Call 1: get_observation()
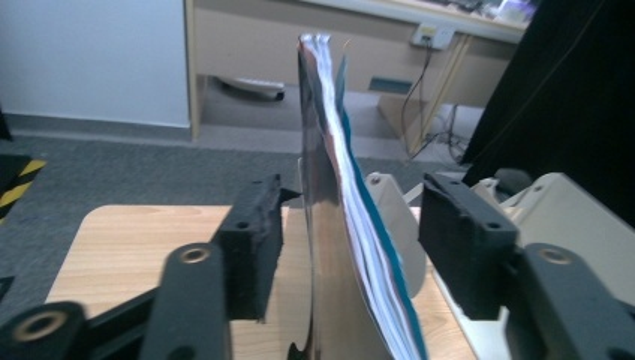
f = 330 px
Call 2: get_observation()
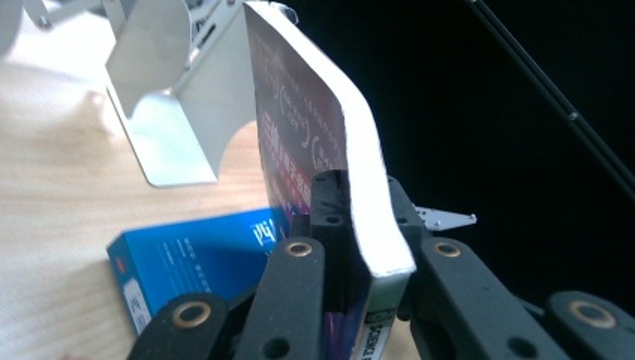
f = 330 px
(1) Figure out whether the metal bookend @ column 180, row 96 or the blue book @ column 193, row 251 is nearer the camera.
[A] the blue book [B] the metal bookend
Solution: A
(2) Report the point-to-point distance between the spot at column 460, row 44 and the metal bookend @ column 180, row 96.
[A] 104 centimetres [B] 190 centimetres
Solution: A
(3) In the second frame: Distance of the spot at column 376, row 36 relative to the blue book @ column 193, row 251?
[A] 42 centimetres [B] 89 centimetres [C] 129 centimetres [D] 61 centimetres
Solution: C
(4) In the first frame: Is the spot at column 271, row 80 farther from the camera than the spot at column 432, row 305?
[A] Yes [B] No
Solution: A
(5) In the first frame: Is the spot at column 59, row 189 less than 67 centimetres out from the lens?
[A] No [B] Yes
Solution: A
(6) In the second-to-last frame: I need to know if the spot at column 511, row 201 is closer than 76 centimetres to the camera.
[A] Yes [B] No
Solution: A
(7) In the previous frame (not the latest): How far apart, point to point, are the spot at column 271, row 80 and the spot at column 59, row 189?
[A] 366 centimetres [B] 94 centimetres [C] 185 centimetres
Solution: B
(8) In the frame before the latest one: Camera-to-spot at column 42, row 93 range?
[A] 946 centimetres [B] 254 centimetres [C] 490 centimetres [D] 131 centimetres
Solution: D
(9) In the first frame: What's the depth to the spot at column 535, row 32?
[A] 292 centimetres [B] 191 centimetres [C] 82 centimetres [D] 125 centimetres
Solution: D
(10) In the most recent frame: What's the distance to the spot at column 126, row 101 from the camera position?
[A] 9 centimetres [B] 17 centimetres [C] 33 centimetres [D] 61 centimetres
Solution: C
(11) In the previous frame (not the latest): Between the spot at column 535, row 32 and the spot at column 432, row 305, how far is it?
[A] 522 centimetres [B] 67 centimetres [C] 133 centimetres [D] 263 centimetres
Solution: C
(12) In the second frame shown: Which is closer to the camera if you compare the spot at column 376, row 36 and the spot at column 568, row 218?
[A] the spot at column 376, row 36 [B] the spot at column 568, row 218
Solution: B
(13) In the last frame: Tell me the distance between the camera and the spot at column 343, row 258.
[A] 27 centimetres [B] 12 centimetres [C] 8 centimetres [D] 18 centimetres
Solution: C
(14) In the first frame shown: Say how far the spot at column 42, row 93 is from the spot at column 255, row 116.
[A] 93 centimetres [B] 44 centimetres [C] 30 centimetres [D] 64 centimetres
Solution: A
